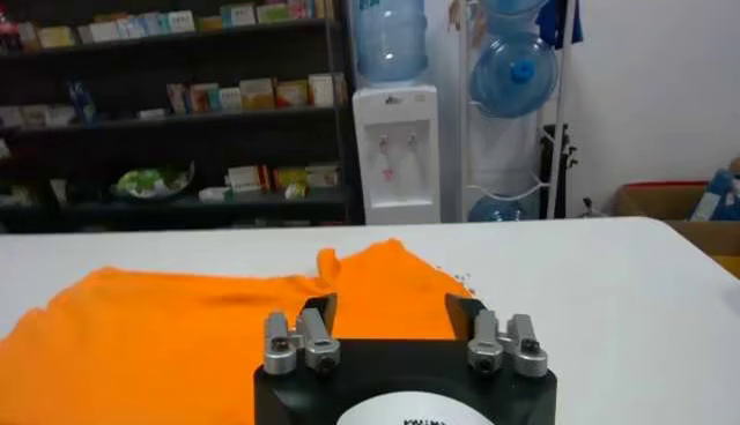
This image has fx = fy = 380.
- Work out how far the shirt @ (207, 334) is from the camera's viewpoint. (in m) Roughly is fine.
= 0.4
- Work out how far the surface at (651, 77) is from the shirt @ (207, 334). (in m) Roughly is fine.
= 1.8
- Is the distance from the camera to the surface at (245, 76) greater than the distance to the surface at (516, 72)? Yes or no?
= yes
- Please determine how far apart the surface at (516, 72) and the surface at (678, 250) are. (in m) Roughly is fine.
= 0.8
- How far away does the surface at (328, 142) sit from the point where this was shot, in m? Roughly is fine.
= 1.7
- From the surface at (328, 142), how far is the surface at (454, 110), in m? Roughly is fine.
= 0.6
